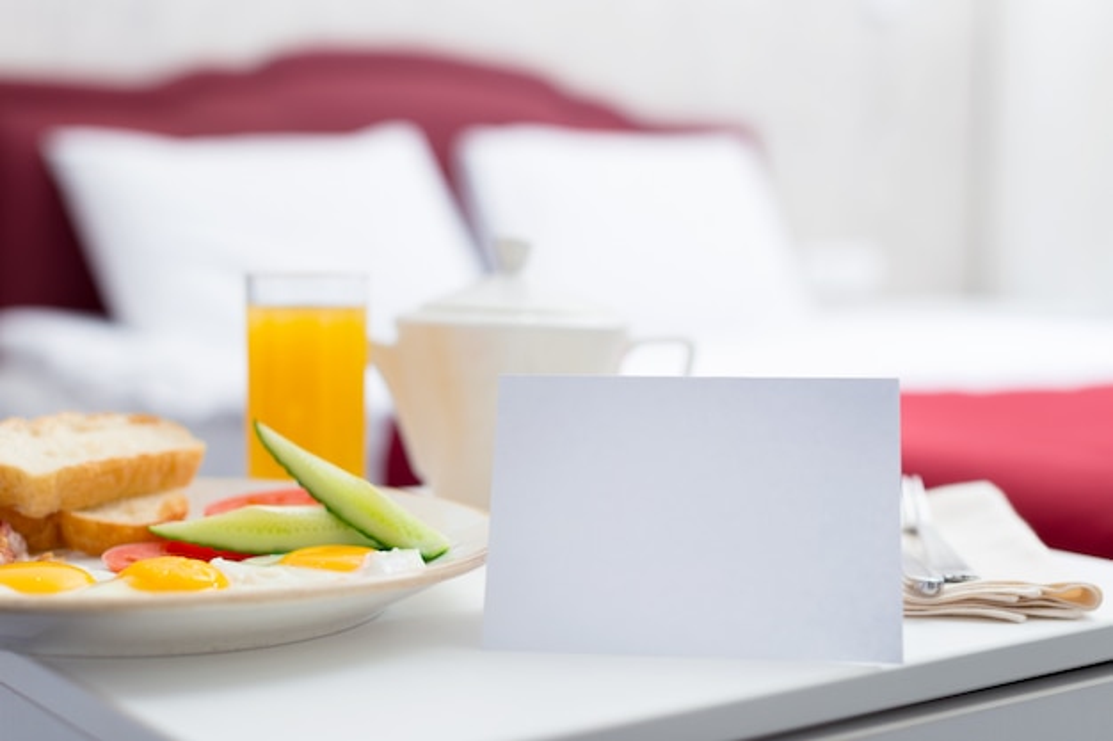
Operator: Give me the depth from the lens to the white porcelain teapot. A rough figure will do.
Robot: 118 cm.
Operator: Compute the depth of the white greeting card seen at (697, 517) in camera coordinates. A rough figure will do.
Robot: 95 cm.
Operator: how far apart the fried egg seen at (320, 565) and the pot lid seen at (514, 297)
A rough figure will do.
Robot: 27 cm.
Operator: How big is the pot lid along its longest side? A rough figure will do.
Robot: 11 cm.
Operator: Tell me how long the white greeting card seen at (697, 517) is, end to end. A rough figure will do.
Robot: 17 cm.
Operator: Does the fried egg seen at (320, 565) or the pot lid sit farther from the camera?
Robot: The pot lid.
